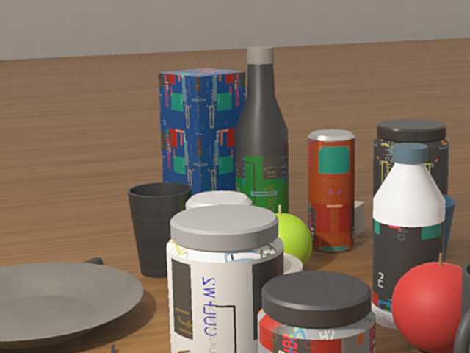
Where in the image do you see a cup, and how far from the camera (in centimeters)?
[155,222], 90.1 centimeters

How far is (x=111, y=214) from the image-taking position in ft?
3.875

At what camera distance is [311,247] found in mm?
917

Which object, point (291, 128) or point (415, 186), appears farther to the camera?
point (291, 128)

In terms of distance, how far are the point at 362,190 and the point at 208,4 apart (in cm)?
277.4

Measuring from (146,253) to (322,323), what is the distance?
405 mm

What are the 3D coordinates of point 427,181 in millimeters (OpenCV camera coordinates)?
(167, 4, 757)

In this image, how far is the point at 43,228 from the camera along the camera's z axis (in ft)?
3.677

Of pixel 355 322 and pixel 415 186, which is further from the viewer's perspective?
pixel 415 186

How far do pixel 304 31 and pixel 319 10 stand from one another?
0.121m

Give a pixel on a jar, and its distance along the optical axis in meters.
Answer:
[316,314], 0.538 meters

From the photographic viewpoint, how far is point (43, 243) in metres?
1.054

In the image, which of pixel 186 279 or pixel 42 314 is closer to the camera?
pixel 186 279

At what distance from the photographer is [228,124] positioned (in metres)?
0.997

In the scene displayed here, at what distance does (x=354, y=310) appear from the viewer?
54.5 cm

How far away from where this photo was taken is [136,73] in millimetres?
3023

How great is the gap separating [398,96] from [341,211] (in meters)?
1.357

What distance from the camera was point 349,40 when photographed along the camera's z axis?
4.171m

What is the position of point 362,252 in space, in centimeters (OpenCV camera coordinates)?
(14.4, 8.6, 99.2)
